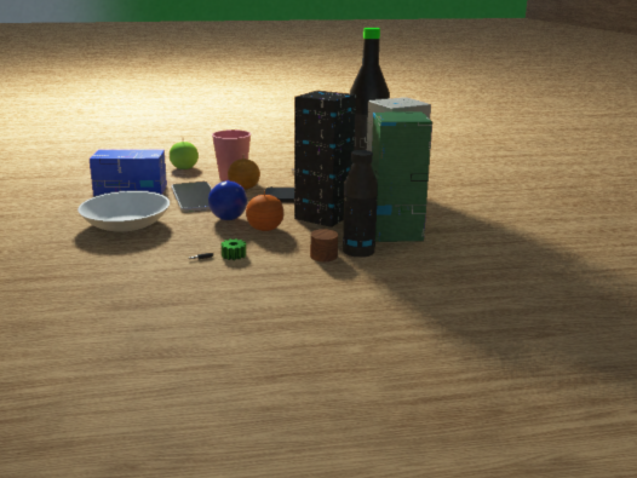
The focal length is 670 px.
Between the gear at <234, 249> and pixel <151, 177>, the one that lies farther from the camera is pixel <151, 177>.
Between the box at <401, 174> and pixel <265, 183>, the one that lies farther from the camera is pixel <265, 183>.
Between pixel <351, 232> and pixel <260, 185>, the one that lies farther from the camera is pixel <260, 185>.
